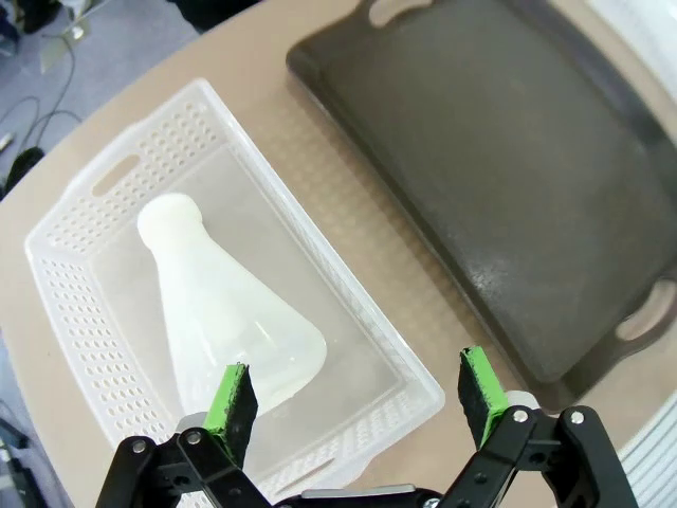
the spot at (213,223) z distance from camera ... 31.7 cm
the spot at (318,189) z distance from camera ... 31.7 cm
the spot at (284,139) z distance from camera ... 32.8 cm
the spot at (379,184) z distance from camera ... 31.5 cm
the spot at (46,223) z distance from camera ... 25.5 cm
